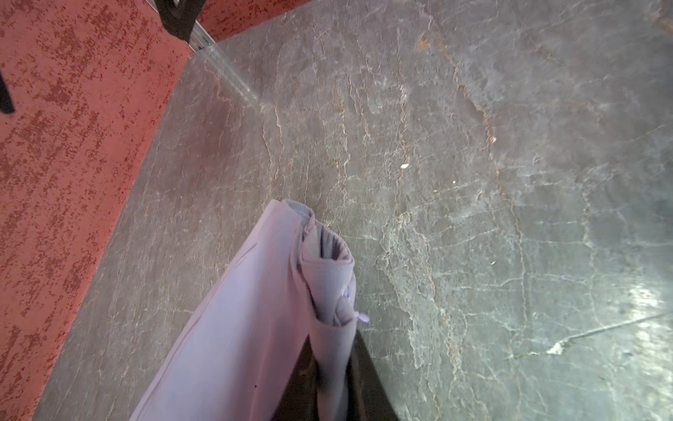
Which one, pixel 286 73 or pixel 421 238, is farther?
pixel 286 73

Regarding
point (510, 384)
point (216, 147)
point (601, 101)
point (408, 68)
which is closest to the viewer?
point (510, 384)

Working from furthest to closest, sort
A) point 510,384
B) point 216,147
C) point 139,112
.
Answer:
point 139,112, point 216,147, point 510,384

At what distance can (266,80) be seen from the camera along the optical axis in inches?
13.01

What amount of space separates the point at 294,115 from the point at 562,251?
0.857 feet

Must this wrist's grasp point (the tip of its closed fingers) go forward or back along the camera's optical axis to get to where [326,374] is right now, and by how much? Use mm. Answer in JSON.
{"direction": "back", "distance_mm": 22}

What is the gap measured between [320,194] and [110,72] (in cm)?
43.4

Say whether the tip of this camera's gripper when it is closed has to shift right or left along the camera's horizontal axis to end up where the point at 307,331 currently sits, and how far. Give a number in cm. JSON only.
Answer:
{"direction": "left", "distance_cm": 1.9}

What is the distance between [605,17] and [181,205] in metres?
0.44

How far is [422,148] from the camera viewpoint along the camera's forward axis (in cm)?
19.8

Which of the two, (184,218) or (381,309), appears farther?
(184,218)

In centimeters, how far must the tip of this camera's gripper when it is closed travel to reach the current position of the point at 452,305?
9.6

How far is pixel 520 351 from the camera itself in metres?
0.13

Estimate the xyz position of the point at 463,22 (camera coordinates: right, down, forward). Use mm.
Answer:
(123, -166, 224)

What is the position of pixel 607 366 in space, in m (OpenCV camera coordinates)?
(0.136, 0.073, 0.117)

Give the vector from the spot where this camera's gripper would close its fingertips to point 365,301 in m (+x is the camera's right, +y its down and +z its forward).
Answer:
(0.023, 0.014, 0.080)

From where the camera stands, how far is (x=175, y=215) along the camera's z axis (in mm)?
312

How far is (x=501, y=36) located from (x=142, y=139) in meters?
0.54

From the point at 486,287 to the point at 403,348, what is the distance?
0.210ft

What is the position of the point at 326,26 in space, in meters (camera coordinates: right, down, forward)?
(-0.010, -0.227, 0.314)

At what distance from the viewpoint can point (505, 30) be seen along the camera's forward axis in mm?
203

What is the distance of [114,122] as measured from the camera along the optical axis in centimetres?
39.1

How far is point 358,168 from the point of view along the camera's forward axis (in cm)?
21.8

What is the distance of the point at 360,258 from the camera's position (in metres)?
0.19

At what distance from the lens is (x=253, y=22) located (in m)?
0.48

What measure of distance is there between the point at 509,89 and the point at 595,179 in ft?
0.28

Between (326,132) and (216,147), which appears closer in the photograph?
(326,132)
